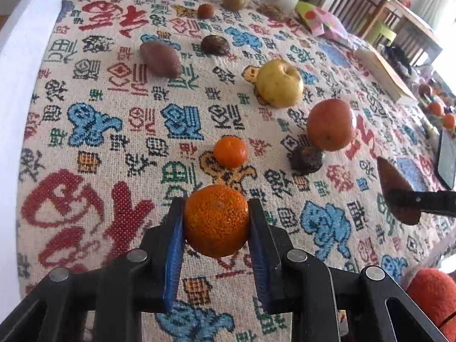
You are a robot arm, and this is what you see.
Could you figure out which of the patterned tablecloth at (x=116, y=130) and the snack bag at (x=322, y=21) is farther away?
snack bag
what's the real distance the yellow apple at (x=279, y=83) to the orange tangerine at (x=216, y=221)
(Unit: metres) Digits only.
0.261
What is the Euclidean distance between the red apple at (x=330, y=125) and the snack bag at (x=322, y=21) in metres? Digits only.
0.421
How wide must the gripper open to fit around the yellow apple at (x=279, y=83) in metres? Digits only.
0.065
